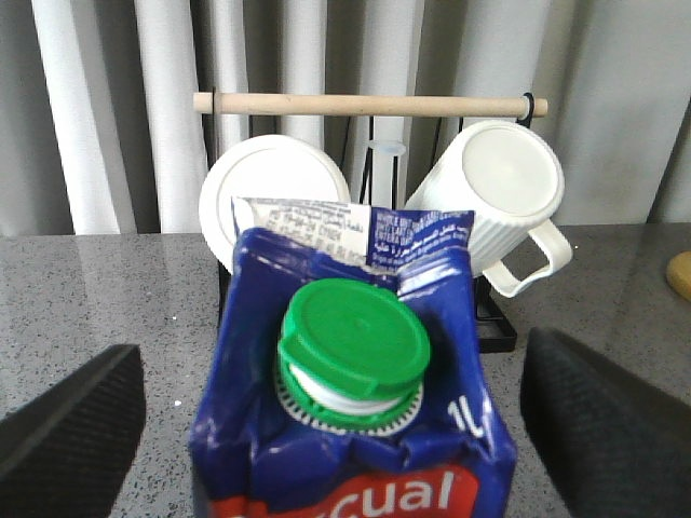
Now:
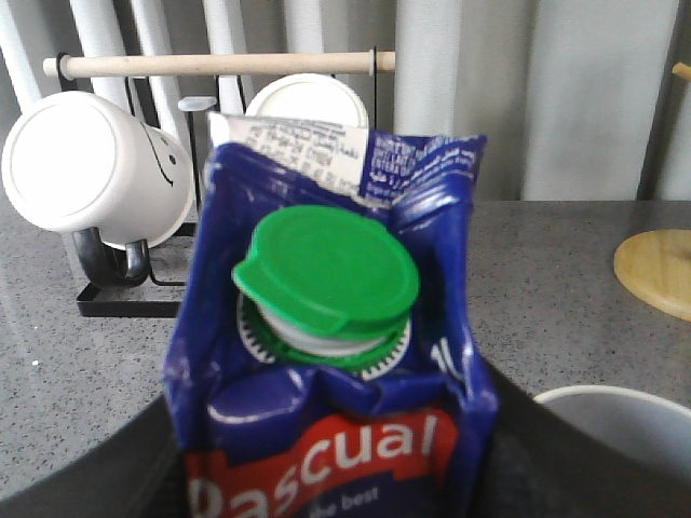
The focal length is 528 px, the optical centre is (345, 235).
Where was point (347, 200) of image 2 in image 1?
moved
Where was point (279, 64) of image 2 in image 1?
[441, 106]
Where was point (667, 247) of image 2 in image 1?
out of view
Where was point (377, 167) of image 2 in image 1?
moved
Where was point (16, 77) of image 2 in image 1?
[63, 102]
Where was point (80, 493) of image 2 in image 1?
on the gripper
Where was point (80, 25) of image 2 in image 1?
[153, 50]
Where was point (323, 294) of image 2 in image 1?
moved
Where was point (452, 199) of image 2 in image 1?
moved
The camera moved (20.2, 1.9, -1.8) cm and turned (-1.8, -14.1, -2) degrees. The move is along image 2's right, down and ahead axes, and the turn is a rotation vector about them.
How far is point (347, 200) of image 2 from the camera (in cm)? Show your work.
Match in image 1: it moved, so can't triangulate
Estimated depth ≈ 10.0 cm
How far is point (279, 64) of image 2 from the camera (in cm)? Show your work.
Match in image 1: (441, 106)
Lens distortion: small
Without the rotation = (441, 106) rotated by (1.8, 14.1, 2) degrees = (591, 83)
Disparity in x = 591 - 279 = 312 px
Pixels from centre = 591 - 345 = 246 px
Depth = (focal length · move right - pixels from centre · move ahead) / disparity = (528 · 20.2 - 246 · (-1.8)) / 312 = (10665.6 - (-442.8)) / 312 = 11108.4 / 312 = 35.6 cm
